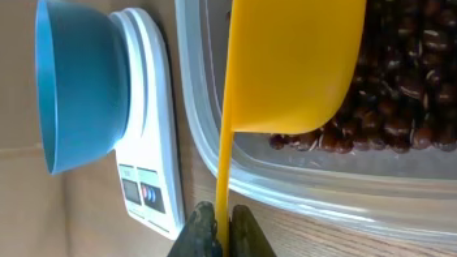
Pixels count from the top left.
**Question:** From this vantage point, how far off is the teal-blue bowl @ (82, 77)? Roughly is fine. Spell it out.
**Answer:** Thirty-four centimetres.

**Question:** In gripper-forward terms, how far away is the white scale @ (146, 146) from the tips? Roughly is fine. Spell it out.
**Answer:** Twenty-five centimetres.

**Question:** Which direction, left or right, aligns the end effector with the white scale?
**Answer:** Left.

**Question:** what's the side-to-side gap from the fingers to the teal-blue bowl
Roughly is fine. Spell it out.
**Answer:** Left twelve centimetres.

